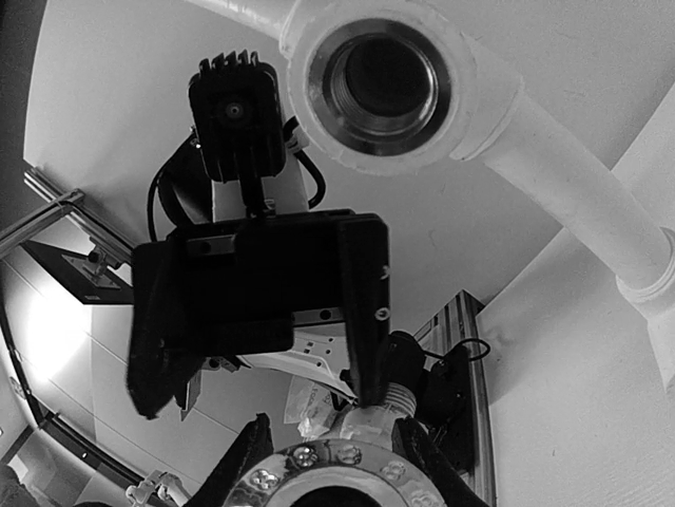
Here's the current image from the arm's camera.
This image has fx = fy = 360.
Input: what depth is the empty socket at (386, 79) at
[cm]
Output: Looks like 7 cm.
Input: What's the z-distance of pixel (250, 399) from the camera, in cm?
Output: Depth: 143 cm.
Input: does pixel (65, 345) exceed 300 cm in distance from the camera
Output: no
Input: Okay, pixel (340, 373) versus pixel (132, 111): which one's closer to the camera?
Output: Pixel (340, 373), it seems.
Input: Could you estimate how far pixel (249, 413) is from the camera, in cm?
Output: Roughly 149 cm from the viewpoint.
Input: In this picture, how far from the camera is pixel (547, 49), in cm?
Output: About 35 cm from the camera.
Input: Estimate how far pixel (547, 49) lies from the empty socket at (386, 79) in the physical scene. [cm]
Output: approx 44 cm
